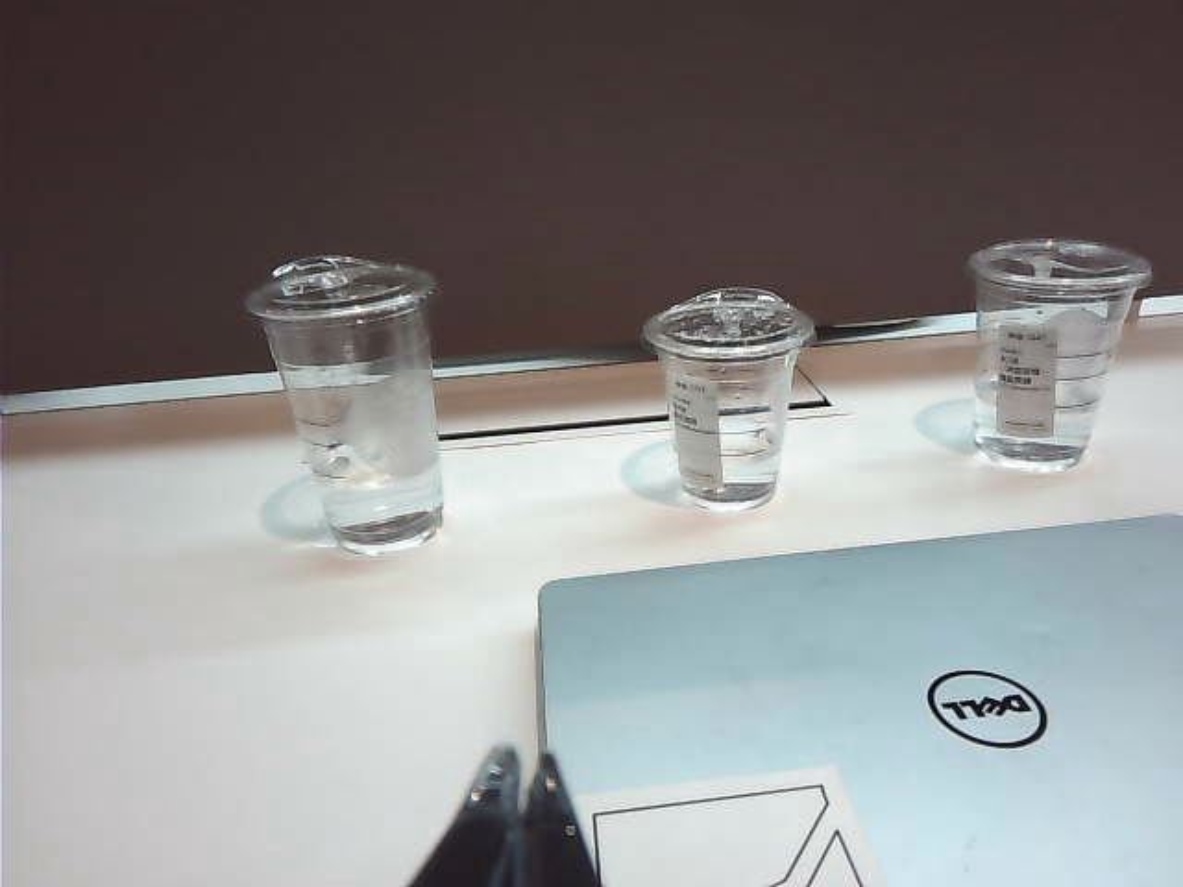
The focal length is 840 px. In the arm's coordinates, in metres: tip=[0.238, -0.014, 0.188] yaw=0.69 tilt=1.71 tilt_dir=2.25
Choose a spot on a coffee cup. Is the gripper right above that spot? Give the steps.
Coffee cup: at (725, 396)
Going straight down, the gripper lands: below the image
Offset right in the image ≈ 0.064 m
Offset up in the image ≈ 0.359 m
Image right, in the arm's axes = (cos(yaw), sin(yaw)) = (cos(0.69), sin(0.69)) = (0.771, 0.637)
Image up, in the arm's axes = (-sin(yaw), cos(yaw)) = (-0.637, 0.771)
Move = offset right * image right + offset up * image up = 0.064 * (0.771, 0.637) + 0.359 * (-0.637, 0.771) = (-0.179, 0.318) m
Goal = tip + move = (0.238, -0.014) + (-0.179, 0.318) = (0.059, 0.304) m
Length of the move = sqrt((-0.179)^2 + 0.318^2) = 0.365 m
Lined up (within 0.02 m)? 0.365 >= 0.02, so no
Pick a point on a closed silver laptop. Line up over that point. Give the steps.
Closed silver laptop: at (869, 668)
Going straight down, the gripper lands: below the image
Offset right in the image ≈ 0.102 m
Offset up in the image ≈ 0.210 m
Image right, in the arm's axes = (cos(yaw), sin(yaw)) = (cos(0.69), sin(0.69)) = (0.771, 0.637)
Image up, in the arm's axes = (-sin(yaw), cos(yaw)) = (-0.637, 0.771)
Move = offset right * image right + offset up * image up = 0.102 * (0.771, 0.637) + 0.210 * (-0.637, 0.771) = (-0.055, 0.227) m
Goal = tip + move = (0.238, -0.014) + (-0.055, 0.227) = (0.183, 0.213) m
Length of the move = sqrt((-0.055)^2 + 0.227^2) = 0.234 m
Lined up already (within 0.02 m)? 0.234 >= 0.02, so no
